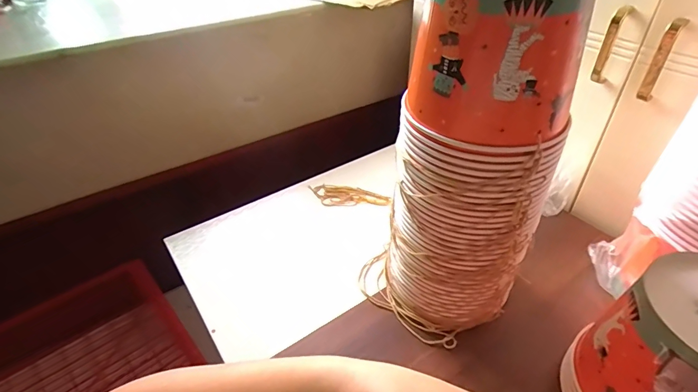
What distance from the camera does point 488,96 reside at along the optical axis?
0.328 meters

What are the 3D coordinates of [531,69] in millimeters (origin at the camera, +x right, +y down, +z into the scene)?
(144, -100, 311)

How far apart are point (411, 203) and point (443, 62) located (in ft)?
0.517

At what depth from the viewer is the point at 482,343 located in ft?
1.604

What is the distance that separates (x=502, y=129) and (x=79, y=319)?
98.6 centimetres

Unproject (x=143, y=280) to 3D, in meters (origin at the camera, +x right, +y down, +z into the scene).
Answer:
(-0.496, 0.203, 0.954)

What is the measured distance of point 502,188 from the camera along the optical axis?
366 millimetres

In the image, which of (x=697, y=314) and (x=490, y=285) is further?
(x=490, y=285)

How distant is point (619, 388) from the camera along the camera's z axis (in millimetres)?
358

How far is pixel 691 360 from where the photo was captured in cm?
30.2

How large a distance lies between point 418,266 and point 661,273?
22.9 centimetres

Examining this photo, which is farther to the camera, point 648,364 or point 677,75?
point 677,75

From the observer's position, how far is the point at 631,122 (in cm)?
57.6

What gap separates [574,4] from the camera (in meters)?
0.298

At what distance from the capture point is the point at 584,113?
623mm

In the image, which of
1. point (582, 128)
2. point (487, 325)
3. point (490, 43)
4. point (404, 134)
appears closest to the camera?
point (490, 43)

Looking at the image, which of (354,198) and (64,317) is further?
(64,317)

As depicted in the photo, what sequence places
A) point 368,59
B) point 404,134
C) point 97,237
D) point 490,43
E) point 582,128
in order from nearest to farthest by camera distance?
1. point 490,43
2. point 404,134
3. point 582,128
4. point 97,237
5. point 368,59

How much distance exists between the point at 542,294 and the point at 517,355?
10.1cm

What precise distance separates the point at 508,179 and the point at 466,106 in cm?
7.9

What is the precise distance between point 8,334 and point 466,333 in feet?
2.952

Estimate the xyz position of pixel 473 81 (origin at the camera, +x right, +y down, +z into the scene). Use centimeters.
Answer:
(10.3, -9.4, 32.6)

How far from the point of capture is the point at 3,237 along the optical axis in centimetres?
70.0
